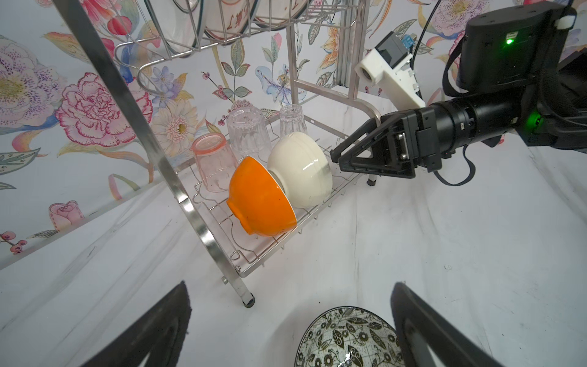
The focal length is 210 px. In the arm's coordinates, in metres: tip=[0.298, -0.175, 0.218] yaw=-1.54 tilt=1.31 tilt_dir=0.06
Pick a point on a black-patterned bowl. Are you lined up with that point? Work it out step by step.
Black-patterned bowl: at (343, 339)
Where the gripper would land if lowered straight down: below the image
Error right in the image ≈ 0.047 m
Error up in the image ≈ 0.026 m
Image right, in the arm's axes = (cos(yaw), sin(yaw)) = (cos(-1.54), sin(-1.54)) = (0.031, -1.000)
Image up, in the arm's axes = (-sin(yaw), cos(yaw)) = (1.000, 0.031)
Move = error right * image right + error up * image up = 0.047 * (0.031, -1.000) + 0.026 * (1.000, 0.031) = (0.027, -0.046) m
Target = tip + move = (0.298, -0.175) + (0.027, -0.046) = (0.325, -0.221) m
Length of the move = sqrt(0.027^2 + (-0.046)^2) = 0.053 m
Lined up (within 0.02 m)? 0.053 >= 0.02, so no
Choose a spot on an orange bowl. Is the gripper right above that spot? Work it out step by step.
Orange bowl: at (260, 196)
Where the gripper would land if lowered straight down: below the image
Error right in the image ≈ -0.042 m
Error up in the image ≈ 0.136 m
Image right, in the arm's axes = (cos(yaw), sin(yaw)) = (cos(-1.54), sin(-1.54)) = (0.031, -1.000)
Image up, in the arm's axes = (-sin(yaw), cos(yaw)) = (1.000, 0.031)
Move = error right * image right + error up * image up = -0.042 * (0.031, -1.000) + 0.136 * (1.000, 0.031) = (0.135, 0.046) m
Target = tip + move = (0.298, -0.175) + (0.135, 0.046) = (0.433, -0.129) m
Length of the move = sqrt(0.135^2 + 0.046^2) = 0.143 m
Lined up (within 0.02 m)? 0.143 >= 0.02, so no
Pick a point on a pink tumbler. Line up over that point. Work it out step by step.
Pink tumbler: at (212, 165)
Where the gripper would land if lowered straight down: below the image
Error right in the image ≈ -0.136 m
Error up in the image ≈ 0.235 m
Image right, in the arm's axes = (cos(yaw), sin(yaw)) = (cos(-1.54), sin(-1.54)) = (0.031, -1.000)
Image up, in the arm's axes = (-sin(yaw), cos(yaw)) = (1.000, 0.031)
Move = error right * image right + error up * image up = -0.136 * (0.031, -1.000) + 0.235 * (1.000, 0.031) = (0.231, 0.143) m
Target = tip + move = (0.298, -0.175) + (0.231, 0.143) = (0.529, -0.032) m
Length of the move = sqrt(0.231^2 + 0.143^2) = 0.272 m
Lined up already (within 0.02 m)? 0.272 >= 0.02, so no
